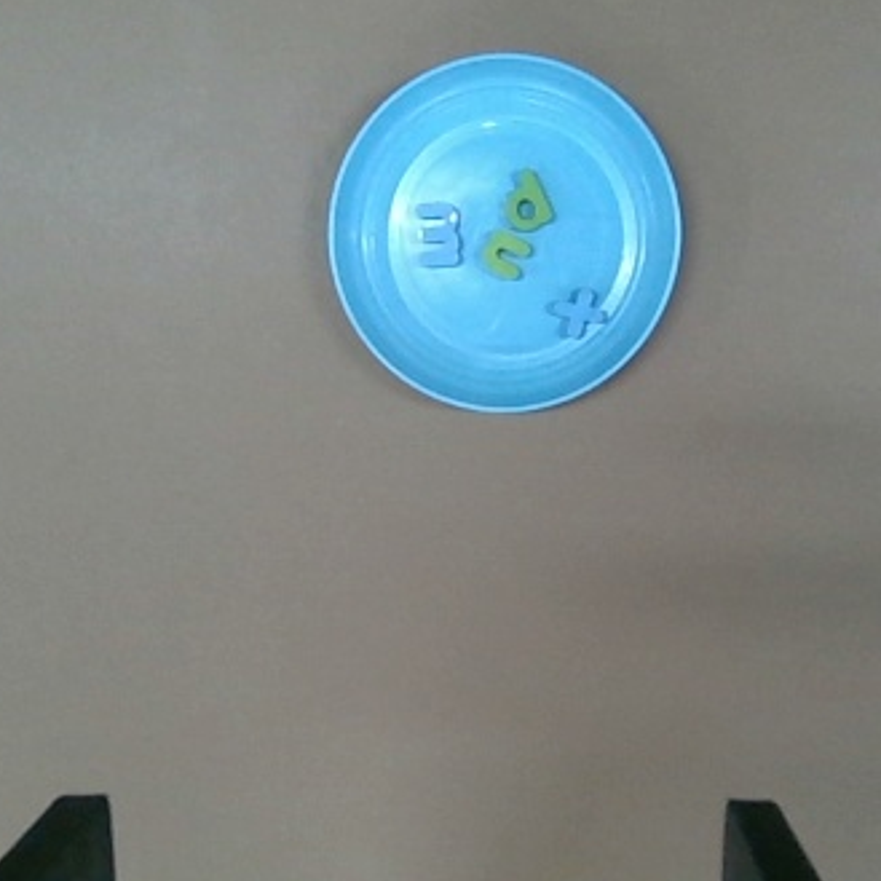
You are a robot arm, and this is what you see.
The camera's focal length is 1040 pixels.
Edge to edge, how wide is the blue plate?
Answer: The blue plate is approximately 20.0 cm in width.
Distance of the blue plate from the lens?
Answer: By my estimate, the blue plate is 60.6 cm from the camera.
